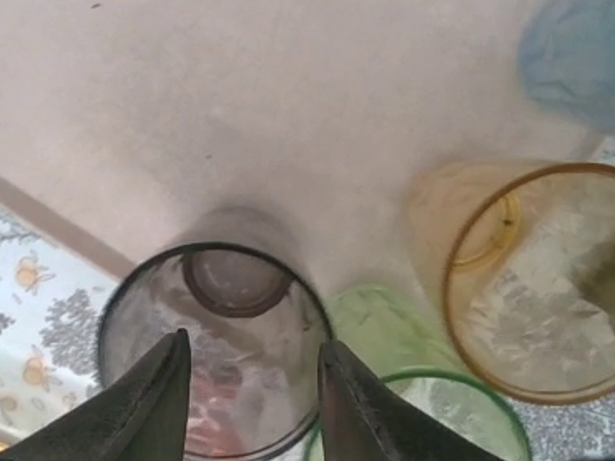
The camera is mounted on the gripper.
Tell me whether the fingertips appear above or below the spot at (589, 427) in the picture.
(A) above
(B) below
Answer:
A
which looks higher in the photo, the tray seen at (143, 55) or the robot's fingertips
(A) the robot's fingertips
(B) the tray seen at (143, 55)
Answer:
B
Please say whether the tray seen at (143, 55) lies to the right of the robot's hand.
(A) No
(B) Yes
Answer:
A
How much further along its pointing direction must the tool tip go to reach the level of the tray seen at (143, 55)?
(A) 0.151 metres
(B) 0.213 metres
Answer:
B
